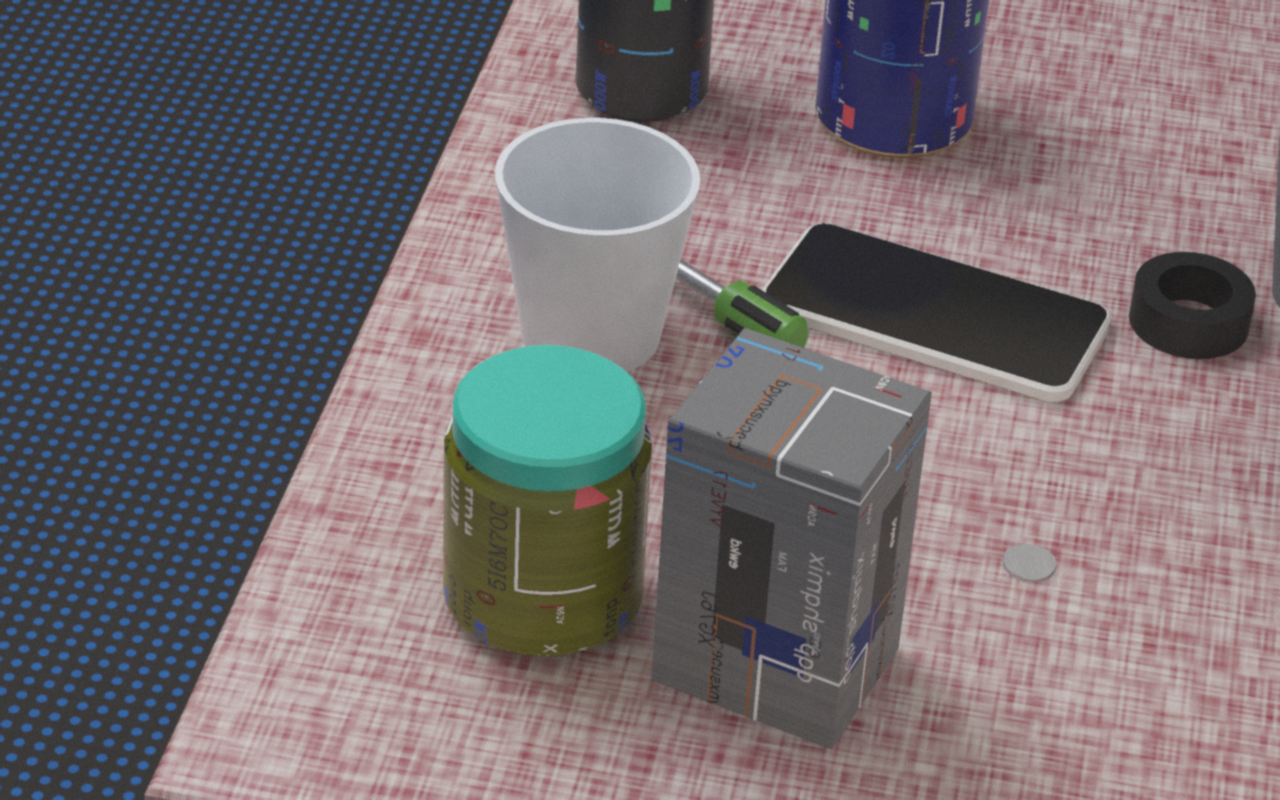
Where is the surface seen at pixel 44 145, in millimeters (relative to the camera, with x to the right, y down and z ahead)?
(-496, -212, 2645)

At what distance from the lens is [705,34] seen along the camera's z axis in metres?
1.454

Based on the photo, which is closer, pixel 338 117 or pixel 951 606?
pixel 951 606

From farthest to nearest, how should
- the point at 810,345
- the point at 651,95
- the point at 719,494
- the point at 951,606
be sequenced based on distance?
the point at 651,95
the point at 810,345
the point at 951,606
the point at 719,494

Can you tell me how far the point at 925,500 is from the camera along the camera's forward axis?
4.162 feet

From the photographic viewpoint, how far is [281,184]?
2616 mm

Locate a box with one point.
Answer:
(787,535)

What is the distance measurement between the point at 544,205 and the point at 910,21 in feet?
0.644

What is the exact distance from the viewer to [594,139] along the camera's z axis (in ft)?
4.352

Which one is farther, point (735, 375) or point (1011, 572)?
point (1011, 572)

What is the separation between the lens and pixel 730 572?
1129mm

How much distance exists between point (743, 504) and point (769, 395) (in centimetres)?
4.0

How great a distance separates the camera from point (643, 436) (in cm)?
115.5

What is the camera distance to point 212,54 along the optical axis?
108.83 inches

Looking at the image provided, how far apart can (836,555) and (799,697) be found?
73 mm

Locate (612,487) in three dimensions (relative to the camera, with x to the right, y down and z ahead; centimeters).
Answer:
(-1.0, 3.2, 114.4)

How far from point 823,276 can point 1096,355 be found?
0.122 meters

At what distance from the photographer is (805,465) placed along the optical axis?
1085mm
